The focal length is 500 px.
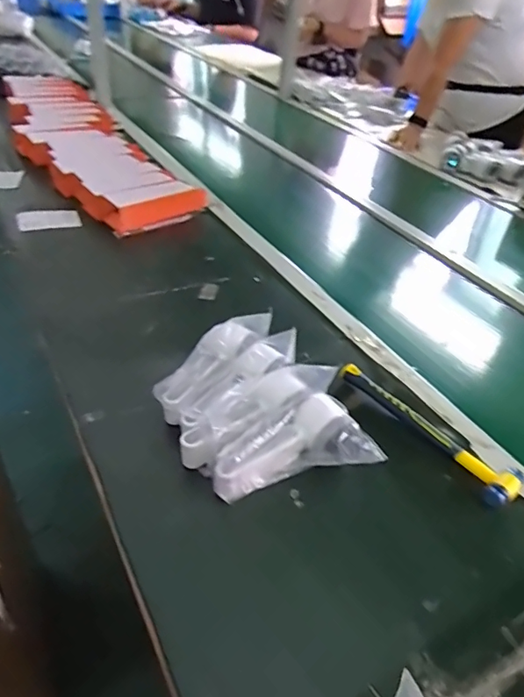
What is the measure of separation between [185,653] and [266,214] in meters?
2.092

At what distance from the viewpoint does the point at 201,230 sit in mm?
1003

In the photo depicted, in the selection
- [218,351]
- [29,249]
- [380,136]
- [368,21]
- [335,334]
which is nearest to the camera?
[218,351]

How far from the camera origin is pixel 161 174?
1079 mm

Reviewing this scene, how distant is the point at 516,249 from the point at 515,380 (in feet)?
3.158

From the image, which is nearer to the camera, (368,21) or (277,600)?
(277,600)

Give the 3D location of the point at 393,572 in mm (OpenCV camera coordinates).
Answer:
(131, 223, 493)

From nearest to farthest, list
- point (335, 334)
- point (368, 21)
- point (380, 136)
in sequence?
point (335, 334), point (380, 136), point (368, 21)

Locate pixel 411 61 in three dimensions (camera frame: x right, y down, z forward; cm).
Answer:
(56.3, -108.4, 189.0)

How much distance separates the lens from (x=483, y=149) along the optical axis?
147.0 cm

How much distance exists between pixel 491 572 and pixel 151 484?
1.174 ft

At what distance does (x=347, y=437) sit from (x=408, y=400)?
168 mm

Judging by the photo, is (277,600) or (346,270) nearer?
(277,600)

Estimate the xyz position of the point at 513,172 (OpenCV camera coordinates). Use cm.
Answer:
(68.4, -48.1, 136.2)

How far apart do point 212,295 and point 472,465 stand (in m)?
0.467

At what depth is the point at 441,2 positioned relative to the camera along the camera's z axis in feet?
5.017

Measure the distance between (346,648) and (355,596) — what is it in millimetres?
47

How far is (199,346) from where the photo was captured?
2.006 feet

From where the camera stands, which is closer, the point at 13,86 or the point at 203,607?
the point at 203,607

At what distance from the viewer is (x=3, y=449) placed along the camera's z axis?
1.609m

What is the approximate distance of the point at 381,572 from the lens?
0.497 m

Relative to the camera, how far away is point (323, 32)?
2212mm

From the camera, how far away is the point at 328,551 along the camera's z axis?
0.513 meters
